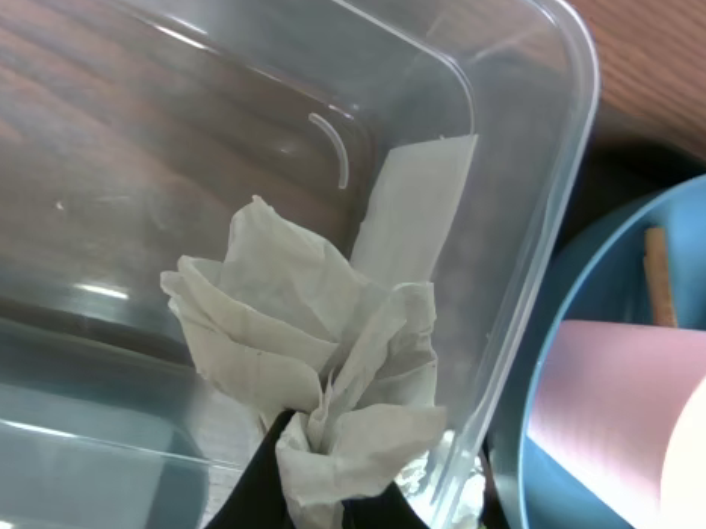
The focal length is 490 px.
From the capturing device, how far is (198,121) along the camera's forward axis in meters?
0.17

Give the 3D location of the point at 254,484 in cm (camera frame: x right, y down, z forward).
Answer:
(-1.3, 2.9, 6.4)

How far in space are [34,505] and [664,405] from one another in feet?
0.69

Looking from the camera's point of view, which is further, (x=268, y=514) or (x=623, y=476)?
(x=623, y=476)

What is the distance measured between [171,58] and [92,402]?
0.414ft

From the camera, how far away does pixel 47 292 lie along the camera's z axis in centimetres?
16.0

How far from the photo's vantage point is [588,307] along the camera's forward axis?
23.9 cm

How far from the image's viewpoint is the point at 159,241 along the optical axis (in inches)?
6.76

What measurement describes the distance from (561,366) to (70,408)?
181 millimetres

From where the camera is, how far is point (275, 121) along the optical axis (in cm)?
18.4

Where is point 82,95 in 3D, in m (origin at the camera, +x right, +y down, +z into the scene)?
(-0.092, -0.057, 0.158)

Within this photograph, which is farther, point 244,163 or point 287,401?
point 244,163

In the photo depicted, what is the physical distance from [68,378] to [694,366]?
201 millimetres

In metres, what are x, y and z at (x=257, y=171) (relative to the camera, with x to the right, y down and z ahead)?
(-0.036, -0.035, 0.183)

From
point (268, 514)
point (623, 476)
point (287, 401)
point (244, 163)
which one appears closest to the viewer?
point (268, 514)

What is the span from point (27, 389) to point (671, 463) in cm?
20.3

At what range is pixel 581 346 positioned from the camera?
192mm

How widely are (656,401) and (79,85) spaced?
0.21 meters

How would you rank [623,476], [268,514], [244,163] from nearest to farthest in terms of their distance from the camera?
1. [268,514]
2. [623,476]
3. [244,163]

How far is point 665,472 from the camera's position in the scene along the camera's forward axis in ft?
0.47

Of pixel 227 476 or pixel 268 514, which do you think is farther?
pixel 227 476

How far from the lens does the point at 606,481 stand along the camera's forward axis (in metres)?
0.16

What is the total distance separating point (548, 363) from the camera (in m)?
0.20
